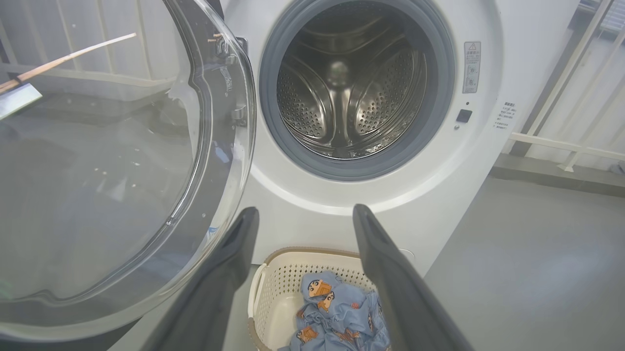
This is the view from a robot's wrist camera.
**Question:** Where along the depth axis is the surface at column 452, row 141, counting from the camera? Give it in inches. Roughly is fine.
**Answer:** 18 inches.

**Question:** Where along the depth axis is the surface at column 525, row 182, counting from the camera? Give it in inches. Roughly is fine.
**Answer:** 52 inches.

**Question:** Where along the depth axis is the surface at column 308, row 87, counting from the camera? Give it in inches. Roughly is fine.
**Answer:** 17 inches.

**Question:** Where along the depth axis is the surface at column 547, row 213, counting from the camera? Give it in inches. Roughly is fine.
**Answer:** 42 inches.

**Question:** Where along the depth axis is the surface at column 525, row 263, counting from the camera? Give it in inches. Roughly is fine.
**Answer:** 30 inches.

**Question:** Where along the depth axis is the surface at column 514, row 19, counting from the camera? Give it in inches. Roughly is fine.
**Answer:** 13 inches.

